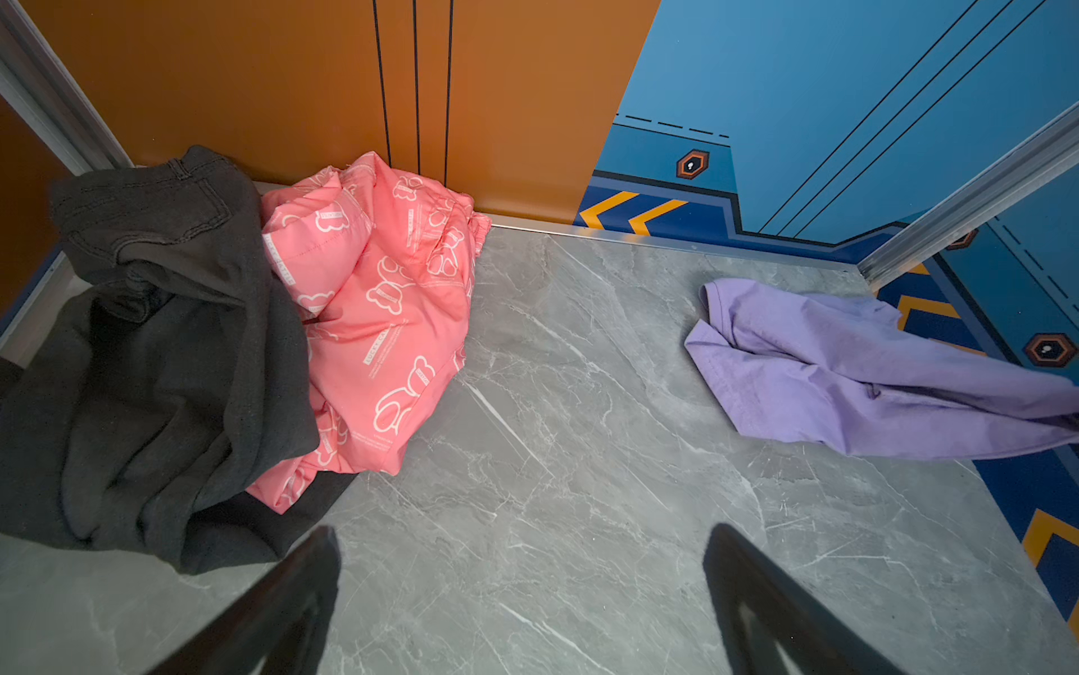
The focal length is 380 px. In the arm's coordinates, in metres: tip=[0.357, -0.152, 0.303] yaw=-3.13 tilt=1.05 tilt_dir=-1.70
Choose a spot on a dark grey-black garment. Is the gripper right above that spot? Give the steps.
Dark grey-black garment: at (155, 406)
Spot straight below the gripper: (449, 580)
Error right in the image ≈ -0.222 m
Error up in the image ≈ 0.099 m
Image right, in the arm's axes = (cos(yaw), sin(yaw)) = (cos(-3.13), sin(-3.13)) = (-1.000, -0.012)
Image up, in the arm's axes = (-sin(yaw), cos(yaw)) = (0.012, -1.000)
Move = error right · image right + error up · image up = -0.222 · (-1.000, -0.012) + 0.099 · (0.012, -1.000) = (0.223, -0.096) m
New position = tip + move = (0.357, -0.152) + (0.223, -0.096) = (0.580, -0.248) m
Distance to move = √(0.223² + (-0.096)²) = 0.243 m
Lined up (within 0.02 m)? 0.243 ≥ 0.02, so no
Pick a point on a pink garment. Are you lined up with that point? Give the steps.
Pink garment: at (372, 237)
Spot straight below the gripper: (449, 580)
Error right in the image ≈ -0.109 m
Error up in the image ≈ 0.271 m
Image right, in the arm's axes = (cos(yaw), sin(yaw)) = (cos(-3.13), sin(-3.13)) = (-1.000, -0.012)
Image up, in the arm's axes = (-sin(yaw), cos(yaw)) = (0.012, -1.000)
Move = error right · image right + error up · image up = -0.109 · (-1.000, -0.012) + 0.271 · (0.012, -1.000) = (0.112, -0.270) m
New position = tip + move = (0.357, -0.152) + (0.112, -0.270) = (0.469, -0.422) m
Distance to move = √(0.112² + (-0.270)²) = 0.292 m
Lined up (within 0.02 m)? 0.292 ≥ 0.02, so no
